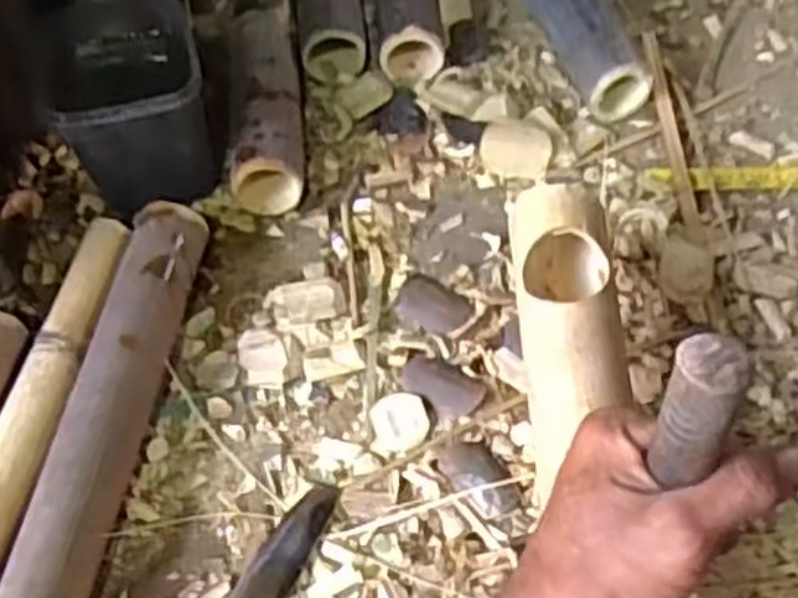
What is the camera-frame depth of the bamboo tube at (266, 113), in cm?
77.4
